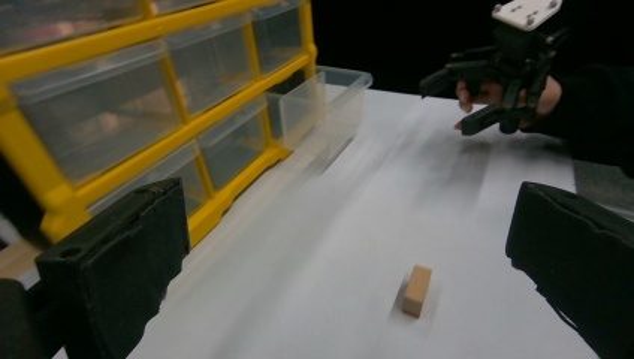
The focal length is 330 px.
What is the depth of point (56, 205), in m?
0.223
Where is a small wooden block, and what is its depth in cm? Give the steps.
Location: (420, 272)
Edge pixels: (409, 313), (423, 267)
Size in the image = √((423 - 409)² + (313 - 267)²) = 48 px
Actual size ≈ 4.0 cm
Depth = focal length · actual size / size in the image = 330 · 4.0 / 48 = 27.5 cm
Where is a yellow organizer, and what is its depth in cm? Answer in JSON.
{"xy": [133, 94], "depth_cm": 26.8}
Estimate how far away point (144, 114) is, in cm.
28.0
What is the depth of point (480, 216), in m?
0.361
